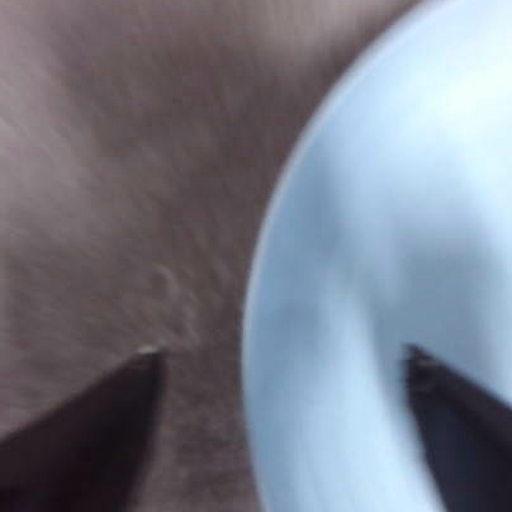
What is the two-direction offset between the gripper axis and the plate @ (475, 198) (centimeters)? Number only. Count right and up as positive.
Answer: (5.2, 2.8)
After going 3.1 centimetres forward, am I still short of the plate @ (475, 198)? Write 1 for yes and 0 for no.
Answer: 1
